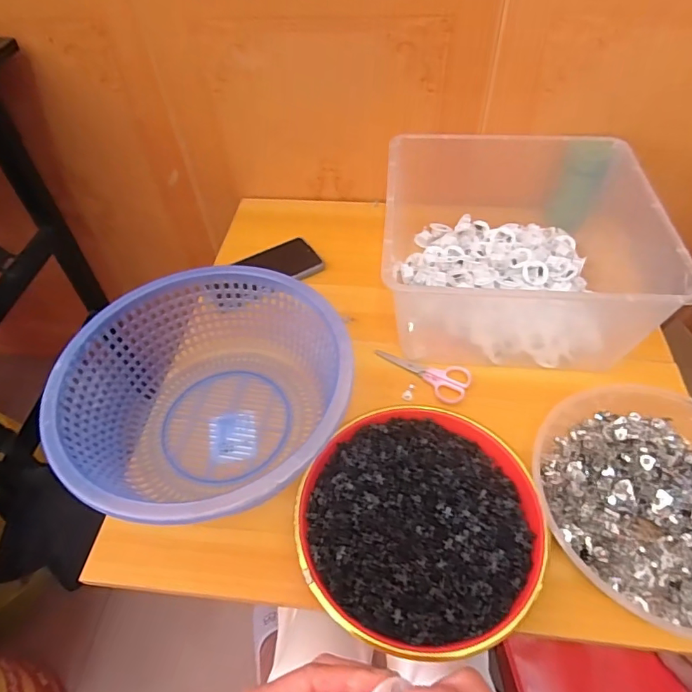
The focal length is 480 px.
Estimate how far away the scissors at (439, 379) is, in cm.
56.1
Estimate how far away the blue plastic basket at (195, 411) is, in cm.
48.8
